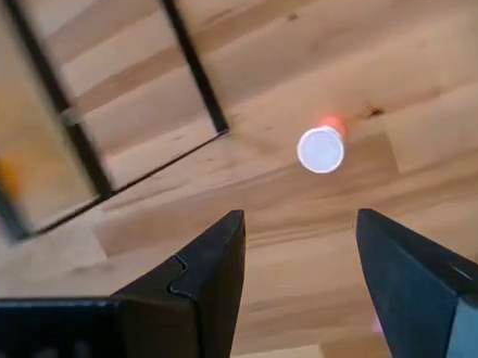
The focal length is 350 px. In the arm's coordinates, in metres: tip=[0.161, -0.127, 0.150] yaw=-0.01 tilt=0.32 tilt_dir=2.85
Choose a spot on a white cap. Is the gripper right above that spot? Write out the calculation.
White cap: pixel (321, 149)
Spot straight below the gripper: (345, 150)
Error right in the picture ≈ -0.014 m
Error up in the picture ≈ 0.000 m
Picture right, in the arm's axes = (cos(yaw), sin(yaw)) = (cos(-0.01), sin(-0.01)) = (1.000, -0.010)
Picture up, in the arm's axes = (-sin(yaw), cos(yaw)) = (0.010, 1.000)
Move = error right × picture right + error up × picture up = -0.014 × (1.000, -0.010) + 0.000 × (0.010, 1.000) = (-0.014, 0.000) m
New position = tip + move = (0.161, -0.127) + (-0.014, 0.000) = (0.147, -0.127) m
Distance to move = √((-0.014)² + 0.000²) = 0.014 m
Lined up (within 0.02 m)? 0.014 < 0.02, so yes
